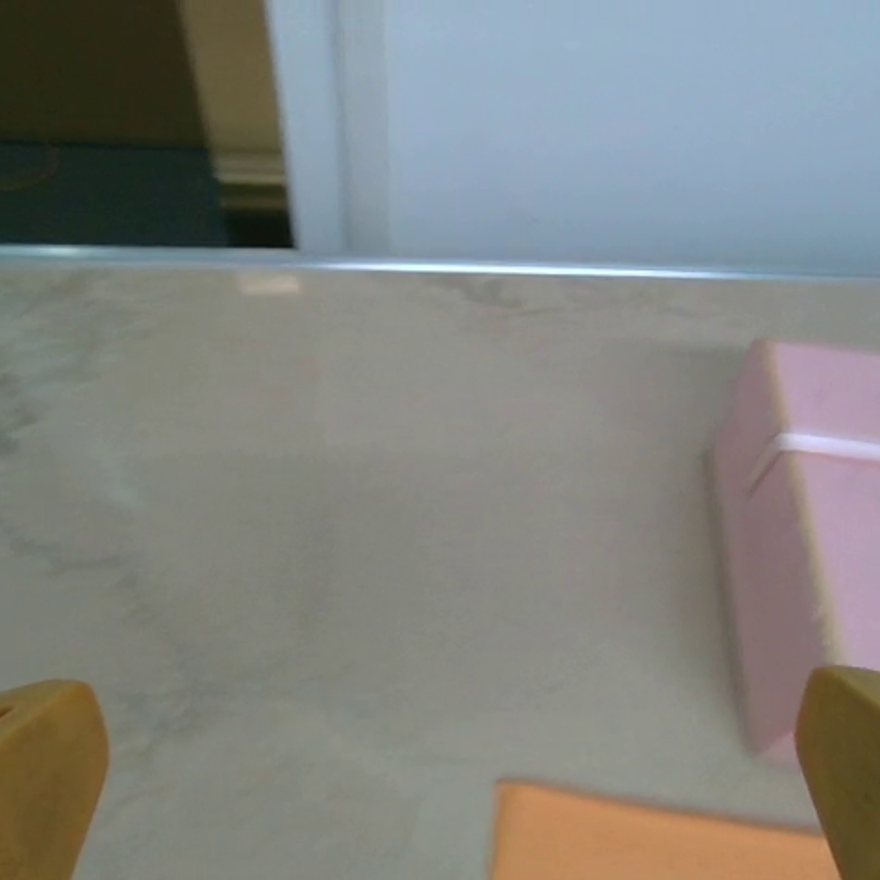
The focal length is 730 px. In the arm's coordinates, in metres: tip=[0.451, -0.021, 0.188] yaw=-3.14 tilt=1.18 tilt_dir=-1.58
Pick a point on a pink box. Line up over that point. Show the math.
Pink box: at (879, 473)
Going straight down, the gripper lands: below the picture
Error right in the picture ≈ 0.157 m
Error up in the picture ≈ 0.123 m
Picture right, in the arm's axes = (cos(yaw), sin(yaw)) = (cos(-3.14), sin(-3.14)) = (-1.000, -0.002)
Picture up, in the arm's axes = (-sin(yaw), cos(yaw)) = (0.002, -1.000)
Move = error right × picture right + error up × picture up = 0.157 × (-1.000, -0.002) + 0.123 × (0.002, -1.000) = (-0.157, -0.123) m
New position = tip + move = (0.451, -0.021) + (-0.157, -0.123) = (0.294, -0.144) m
Distance to move = √((-0.157)² + (-0.123)²) = 0.199 m
Lined up already (within 0.02 m)? 0.199 ≥ 0.02, so no
